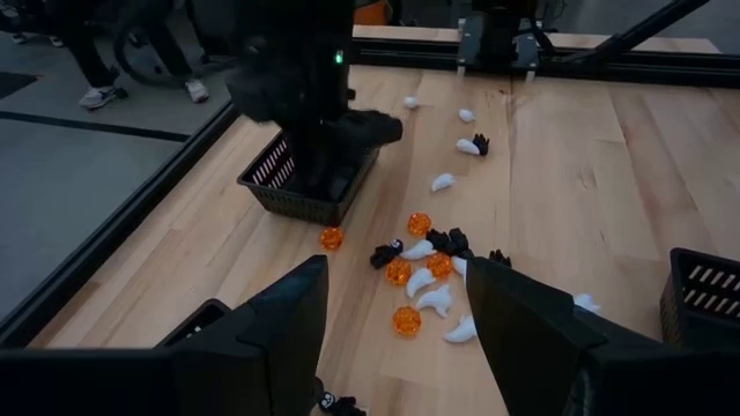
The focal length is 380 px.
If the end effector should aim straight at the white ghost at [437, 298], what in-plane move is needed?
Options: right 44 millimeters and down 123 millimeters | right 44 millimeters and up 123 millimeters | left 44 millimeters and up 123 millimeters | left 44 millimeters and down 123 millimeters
right 44 millimeters and down 123 millimeters
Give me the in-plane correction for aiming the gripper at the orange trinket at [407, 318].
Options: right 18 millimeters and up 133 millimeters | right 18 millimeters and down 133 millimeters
right 18 millimeters and down 133 millimeters
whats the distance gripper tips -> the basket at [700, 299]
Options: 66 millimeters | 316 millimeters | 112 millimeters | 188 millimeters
316 millimeters
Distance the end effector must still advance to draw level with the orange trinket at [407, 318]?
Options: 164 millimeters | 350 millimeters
164 millimeters
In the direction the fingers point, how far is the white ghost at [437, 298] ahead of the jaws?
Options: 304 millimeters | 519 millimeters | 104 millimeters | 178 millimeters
178 millimeters
